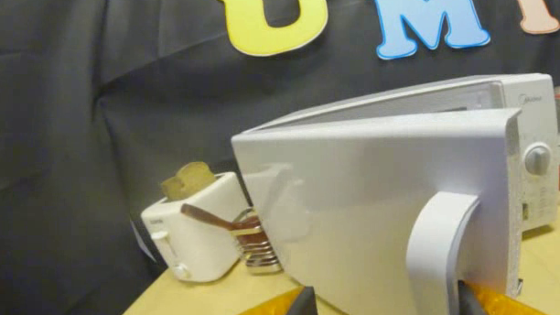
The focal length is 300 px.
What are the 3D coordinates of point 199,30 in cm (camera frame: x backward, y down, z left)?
(-81.5, -43.1, 27.9)

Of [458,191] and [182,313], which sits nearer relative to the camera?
[458,191]

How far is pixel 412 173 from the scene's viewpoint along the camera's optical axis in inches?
5.13

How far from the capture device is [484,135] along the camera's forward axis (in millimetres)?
92

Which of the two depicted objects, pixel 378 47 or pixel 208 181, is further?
pixel 378 47

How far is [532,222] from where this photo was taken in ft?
1.013

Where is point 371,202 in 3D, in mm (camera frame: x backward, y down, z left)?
(-167, 31, -54)

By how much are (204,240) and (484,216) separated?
482 mm

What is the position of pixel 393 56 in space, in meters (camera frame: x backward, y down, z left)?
(-0.730, -0.328, -0.302)

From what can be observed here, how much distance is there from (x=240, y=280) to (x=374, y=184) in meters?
0.438

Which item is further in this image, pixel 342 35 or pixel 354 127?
pixel 342 35

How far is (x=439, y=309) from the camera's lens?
0.104 m

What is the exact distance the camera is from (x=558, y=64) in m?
0.563

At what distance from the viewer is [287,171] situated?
0.258m

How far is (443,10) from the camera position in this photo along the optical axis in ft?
2.177

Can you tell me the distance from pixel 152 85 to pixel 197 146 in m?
0.271

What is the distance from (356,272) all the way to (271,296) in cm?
27.0

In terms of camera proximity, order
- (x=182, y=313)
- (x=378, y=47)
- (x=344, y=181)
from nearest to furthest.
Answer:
(x=344, y=181) < (x=182, y=313) < (x=378, y=47)

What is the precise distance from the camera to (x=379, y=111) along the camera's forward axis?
338 mm

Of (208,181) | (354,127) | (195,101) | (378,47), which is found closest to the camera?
(354,127)

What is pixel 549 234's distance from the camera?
11.43 inches

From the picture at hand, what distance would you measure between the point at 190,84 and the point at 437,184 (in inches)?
32.81

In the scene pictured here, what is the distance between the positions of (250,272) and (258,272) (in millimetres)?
19
